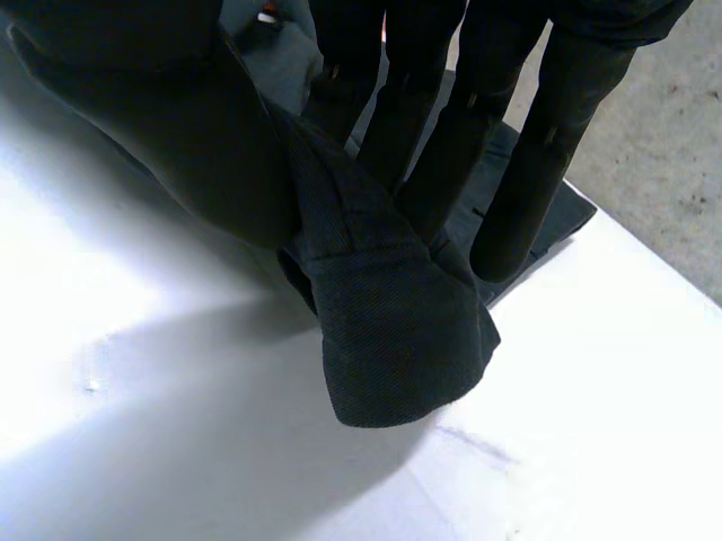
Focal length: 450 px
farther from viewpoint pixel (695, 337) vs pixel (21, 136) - pixel (695, 337)
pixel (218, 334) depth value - 161 mm
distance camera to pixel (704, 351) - 376 mm
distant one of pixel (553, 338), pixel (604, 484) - pixel (553, 338)
